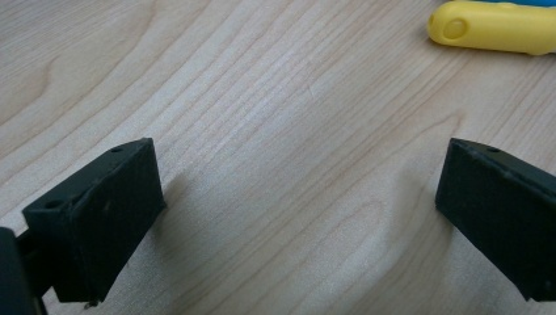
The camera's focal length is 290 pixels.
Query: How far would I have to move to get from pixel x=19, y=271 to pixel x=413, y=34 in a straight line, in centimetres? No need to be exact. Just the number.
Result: 14
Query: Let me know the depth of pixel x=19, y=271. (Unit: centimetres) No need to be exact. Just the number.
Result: 4
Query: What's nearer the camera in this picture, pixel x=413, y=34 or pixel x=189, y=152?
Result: pixel x=189, y=152
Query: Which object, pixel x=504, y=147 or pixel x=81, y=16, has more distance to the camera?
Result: pixel x=81, y=16
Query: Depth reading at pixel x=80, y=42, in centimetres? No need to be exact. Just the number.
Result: 12
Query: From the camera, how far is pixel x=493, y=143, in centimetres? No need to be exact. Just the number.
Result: 10
